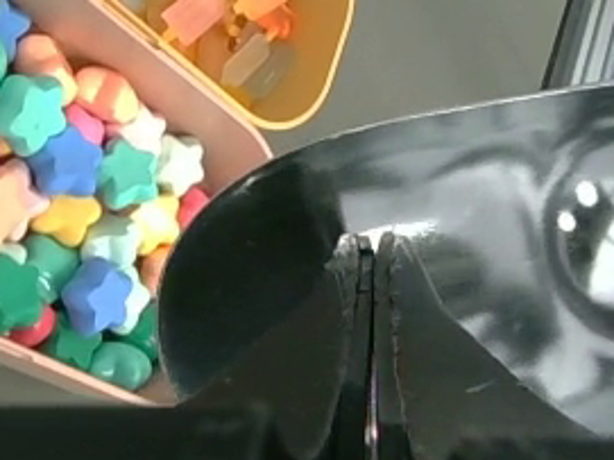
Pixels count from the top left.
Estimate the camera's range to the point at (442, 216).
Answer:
15.0 centimetres
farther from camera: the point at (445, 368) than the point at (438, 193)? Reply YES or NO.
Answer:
NO
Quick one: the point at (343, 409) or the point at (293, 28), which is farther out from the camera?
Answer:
the point at (293, 28)
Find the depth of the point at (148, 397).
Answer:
31.6 centimetres
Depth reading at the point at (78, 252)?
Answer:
29.0 centimetres
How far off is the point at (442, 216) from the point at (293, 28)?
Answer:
23.3 centimetres
